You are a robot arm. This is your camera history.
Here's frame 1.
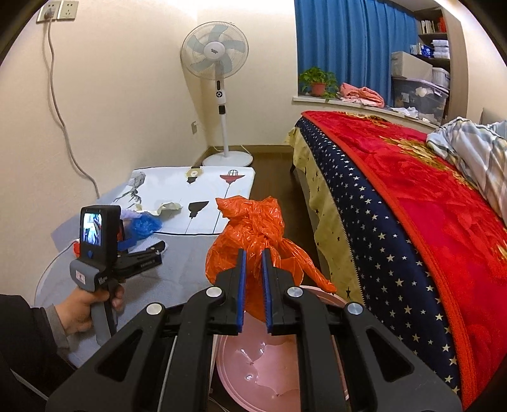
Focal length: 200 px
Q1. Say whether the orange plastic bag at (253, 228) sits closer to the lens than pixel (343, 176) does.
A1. yes

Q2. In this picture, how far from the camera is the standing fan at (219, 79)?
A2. about 1124 millimetres

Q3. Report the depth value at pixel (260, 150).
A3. about 1651 millimetres

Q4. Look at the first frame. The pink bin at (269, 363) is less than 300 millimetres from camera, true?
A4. no

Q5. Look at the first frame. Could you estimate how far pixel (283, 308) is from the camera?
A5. about 72 millimetres

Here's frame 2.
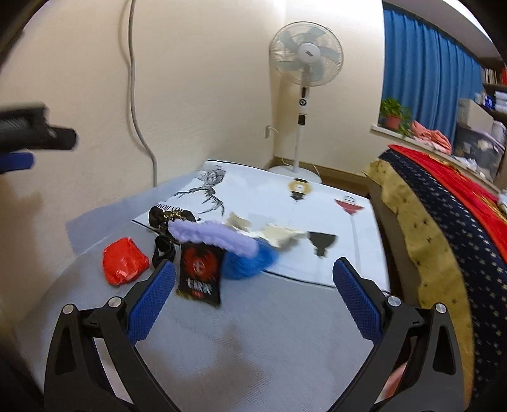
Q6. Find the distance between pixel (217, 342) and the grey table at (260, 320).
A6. about 58 millimetres

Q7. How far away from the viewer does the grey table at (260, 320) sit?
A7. about 205 millimetres

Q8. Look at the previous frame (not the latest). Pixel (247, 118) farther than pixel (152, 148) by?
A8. about 669 millimetres

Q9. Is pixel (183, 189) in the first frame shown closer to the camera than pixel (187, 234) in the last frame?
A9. no

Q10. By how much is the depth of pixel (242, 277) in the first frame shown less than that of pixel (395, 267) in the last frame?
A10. 477 millimetres

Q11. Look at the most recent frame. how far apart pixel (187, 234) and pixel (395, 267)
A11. about 747 millimetres

